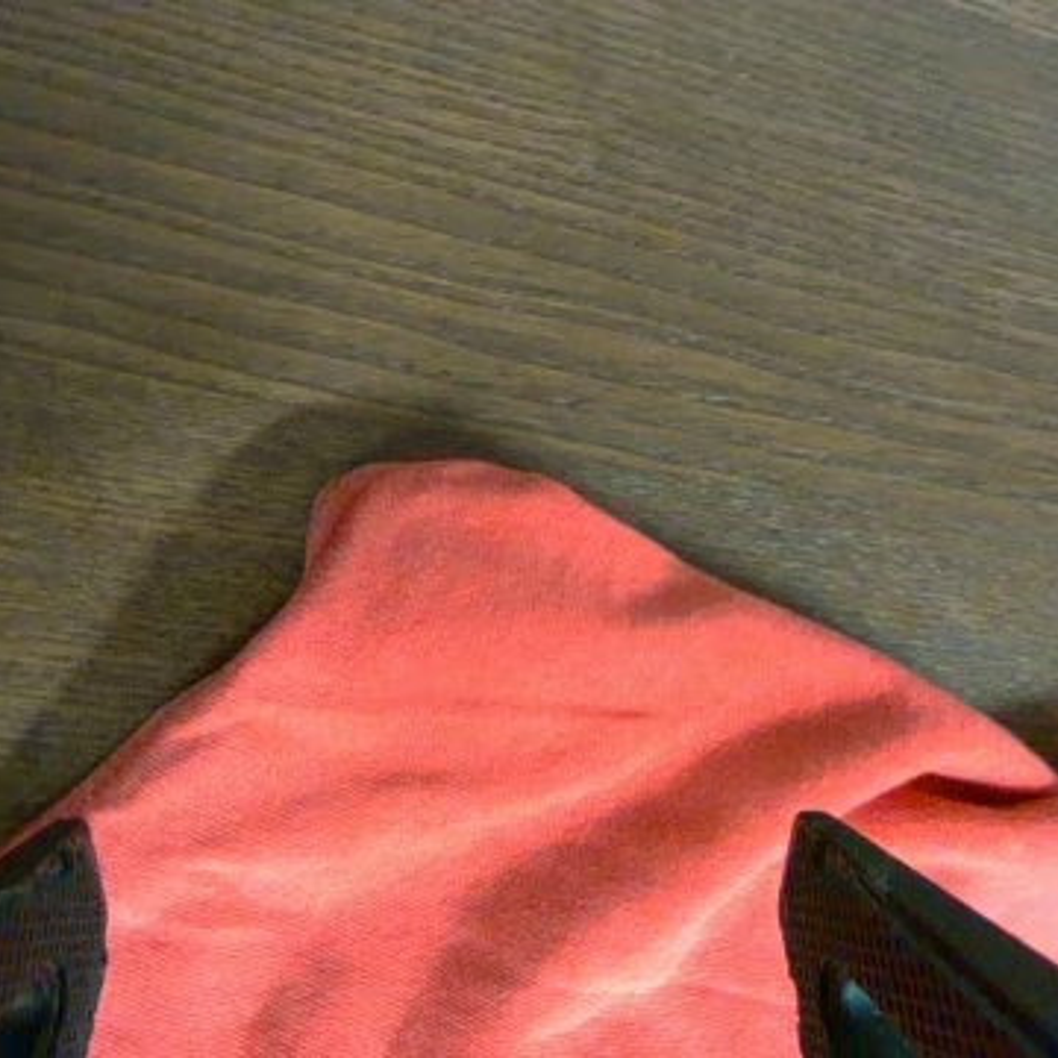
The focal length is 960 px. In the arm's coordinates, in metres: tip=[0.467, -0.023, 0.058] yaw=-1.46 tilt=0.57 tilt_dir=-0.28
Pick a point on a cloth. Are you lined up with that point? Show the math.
Cloth: pixel (442, 821)
Where the gripper would land: (348, 757)
Error right in the picture ≈ 0.017 m
Error up in the picture ≈ -0.011 m
Picture right, in the arm's axes = (cos(yaw), sin(yaw)) = (cos(-1.46), sin(-1.46)) = (0.111, -0.994)
Picture up, in the arm's axes = (-sin(yaw), cos(yaw)) = (0.994, 0.111)
Move = error right × picture right + error up × picture up = 0.017 × (0.111, -0.994) + (-0.011) × (0.994, 0.111) = (-0.009, -0.018) m
Goal = tip + move = (0.467, -0.023) + (-0.009, -0.018) = (0.458, -0.041) m
Length of the move = √((-0.009)² + (-0.018)²) = 0.02012 m
Lined up (within 0.02 m)? 0.02012 ≥ 0.02, so no
